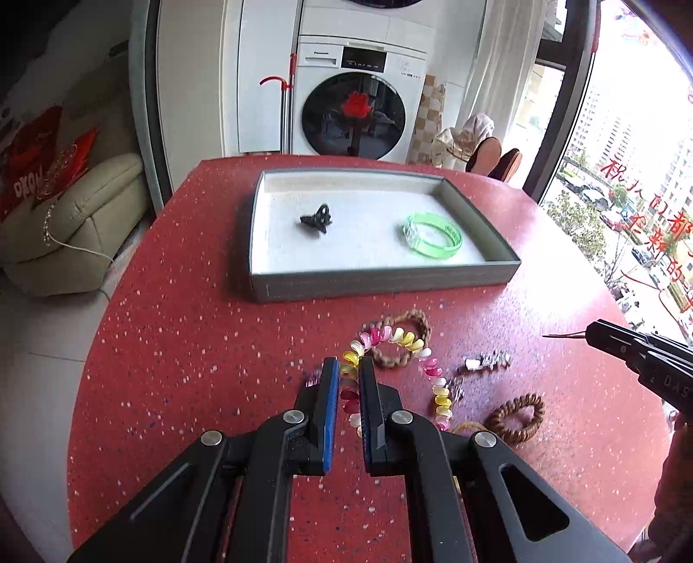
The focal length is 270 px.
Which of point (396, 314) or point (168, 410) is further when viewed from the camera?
point (396, 314)

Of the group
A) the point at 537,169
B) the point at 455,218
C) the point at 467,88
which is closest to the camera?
the point at 455,218

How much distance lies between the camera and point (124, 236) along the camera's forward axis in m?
0.786

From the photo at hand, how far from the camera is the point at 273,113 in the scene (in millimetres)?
1001

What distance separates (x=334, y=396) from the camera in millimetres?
89

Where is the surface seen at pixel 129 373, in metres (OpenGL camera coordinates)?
(-0.188, -0.066, -0.163)

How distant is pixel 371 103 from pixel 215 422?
132.1 cm

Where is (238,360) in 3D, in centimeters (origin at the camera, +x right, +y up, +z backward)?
(-8.6, -5.0, -19.1)

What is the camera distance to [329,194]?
36.5 cm

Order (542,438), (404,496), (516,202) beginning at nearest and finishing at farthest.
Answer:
(404,496) < (542,438) < (516,202)

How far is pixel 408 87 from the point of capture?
0.959 metres

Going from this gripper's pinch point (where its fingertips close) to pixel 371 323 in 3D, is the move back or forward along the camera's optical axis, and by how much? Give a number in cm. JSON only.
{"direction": "forward", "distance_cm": 9.9}

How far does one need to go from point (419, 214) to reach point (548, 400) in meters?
0.268

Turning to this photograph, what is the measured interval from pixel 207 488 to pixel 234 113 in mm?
1359

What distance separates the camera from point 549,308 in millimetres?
275

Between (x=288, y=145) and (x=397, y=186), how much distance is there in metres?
0.996

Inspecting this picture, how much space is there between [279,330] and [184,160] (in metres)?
1.028

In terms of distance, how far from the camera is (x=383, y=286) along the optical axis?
24.6 centimetres

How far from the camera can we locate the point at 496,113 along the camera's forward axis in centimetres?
90.1

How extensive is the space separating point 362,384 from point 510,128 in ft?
4.519

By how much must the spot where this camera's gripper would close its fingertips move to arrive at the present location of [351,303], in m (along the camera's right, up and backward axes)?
(0.002, 0.028, -0.111)

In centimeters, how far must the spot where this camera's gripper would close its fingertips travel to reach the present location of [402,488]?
10.0

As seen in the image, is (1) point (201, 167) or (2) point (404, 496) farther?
(1) point (201, 167)

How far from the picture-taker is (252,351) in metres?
0.198

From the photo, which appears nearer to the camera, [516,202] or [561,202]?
[516,202]

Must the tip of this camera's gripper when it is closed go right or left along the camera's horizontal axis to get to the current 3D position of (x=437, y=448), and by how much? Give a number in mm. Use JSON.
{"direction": "right", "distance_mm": 24}

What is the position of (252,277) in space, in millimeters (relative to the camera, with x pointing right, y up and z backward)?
(-77, 15, -202)
